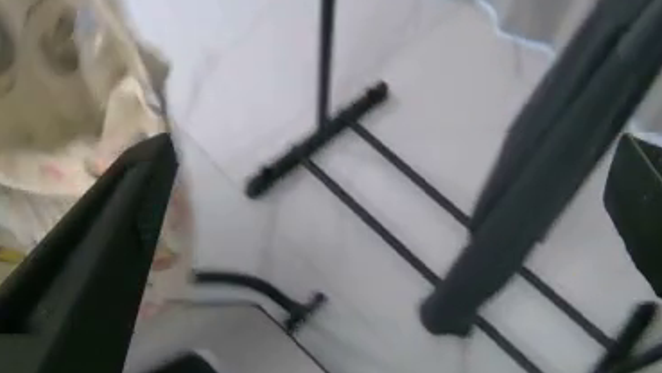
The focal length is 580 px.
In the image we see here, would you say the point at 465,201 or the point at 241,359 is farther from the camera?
the point at 465,201

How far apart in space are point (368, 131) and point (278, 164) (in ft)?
0.717

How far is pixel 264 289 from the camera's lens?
1.081 m

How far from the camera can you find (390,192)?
1.196 metres

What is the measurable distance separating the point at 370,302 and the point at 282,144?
38.5 centimetres

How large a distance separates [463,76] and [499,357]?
657 millimetres

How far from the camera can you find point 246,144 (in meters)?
1.232

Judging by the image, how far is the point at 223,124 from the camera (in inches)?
49.32

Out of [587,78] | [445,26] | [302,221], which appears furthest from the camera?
[445,26]

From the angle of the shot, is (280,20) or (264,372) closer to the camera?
(264,372)

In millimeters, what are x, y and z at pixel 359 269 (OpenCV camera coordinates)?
(58, 158, 1113)

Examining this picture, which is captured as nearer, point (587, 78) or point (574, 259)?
point (587, 78)

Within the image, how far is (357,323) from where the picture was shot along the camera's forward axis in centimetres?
106.4

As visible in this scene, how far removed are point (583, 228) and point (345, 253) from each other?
504mm

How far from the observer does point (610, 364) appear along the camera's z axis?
1022mm

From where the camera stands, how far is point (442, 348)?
41.46 inches

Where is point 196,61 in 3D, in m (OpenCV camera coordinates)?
(-0.305, -0.288, 1.329)

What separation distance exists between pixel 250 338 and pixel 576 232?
736mm

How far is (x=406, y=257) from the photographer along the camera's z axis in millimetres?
1129

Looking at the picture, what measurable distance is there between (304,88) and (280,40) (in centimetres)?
15.3

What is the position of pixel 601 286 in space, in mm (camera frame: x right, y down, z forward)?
(540, 197, 1131)

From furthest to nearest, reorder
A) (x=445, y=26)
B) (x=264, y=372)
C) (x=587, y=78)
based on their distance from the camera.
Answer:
(x=445, y=26) > (x=264, y=372) > (x=587, y=78)

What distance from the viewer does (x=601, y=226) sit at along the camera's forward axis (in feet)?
3.904
